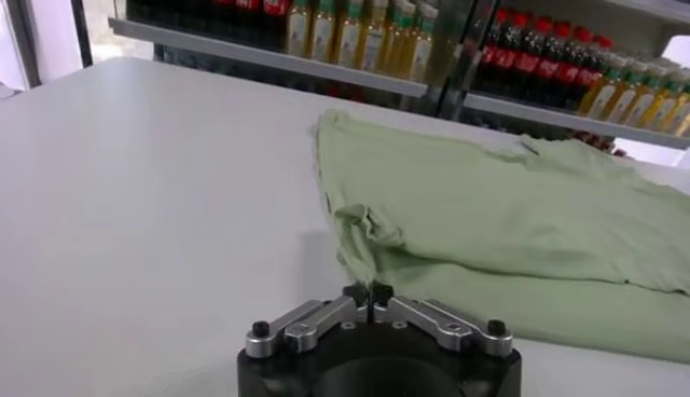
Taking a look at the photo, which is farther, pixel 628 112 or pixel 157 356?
pixel 628 112

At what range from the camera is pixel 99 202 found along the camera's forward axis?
258 mm

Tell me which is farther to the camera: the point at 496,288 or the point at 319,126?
the point at 319,126

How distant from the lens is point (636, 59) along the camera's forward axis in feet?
3.647

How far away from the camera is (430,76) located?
102.9cm

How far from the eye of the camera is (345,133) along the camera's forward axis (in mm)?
438

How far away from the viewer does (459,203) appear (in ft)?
1.195

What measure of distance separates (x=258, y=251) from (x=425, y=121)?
39.5cm

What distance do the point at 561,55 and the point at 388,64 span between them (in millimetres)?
518

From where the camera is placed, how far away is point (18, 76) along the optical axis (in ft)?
5.159

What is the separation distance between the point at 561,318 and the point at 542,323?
0.013 meters

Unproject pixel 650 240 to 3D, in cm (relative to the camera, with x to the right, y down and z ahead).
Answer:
(33.5, 4.2, 38.7)

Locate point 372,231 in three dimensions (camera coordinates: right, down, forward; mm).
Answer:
(20, 24, 292)

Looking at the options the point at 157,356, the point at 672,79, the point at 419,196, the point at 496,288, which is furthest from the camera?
the point at 672,79

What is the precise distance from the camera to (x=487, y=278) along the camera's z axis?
0.933ft

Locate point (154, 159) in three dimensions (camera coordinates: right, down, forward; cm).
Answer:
(-17.5, -3.8, 31.9)

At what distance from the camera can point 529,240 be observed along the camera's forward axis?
332 mm

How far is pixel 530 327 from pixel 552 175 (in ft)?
0.945

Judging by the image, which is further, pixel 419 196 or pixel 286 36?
pixel 286 36

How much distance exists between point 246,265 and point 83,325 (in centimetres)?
9.2

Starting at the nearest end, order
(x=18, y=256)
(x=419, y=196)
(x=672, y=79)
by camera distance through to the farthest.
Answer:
1. (x=18, y=256)
2. (x=419, y=196)
3. (x=672, y=79)

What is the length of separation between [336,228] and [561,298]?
18.6 centimetres

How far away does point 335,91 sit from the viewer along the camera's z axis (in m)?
1.170
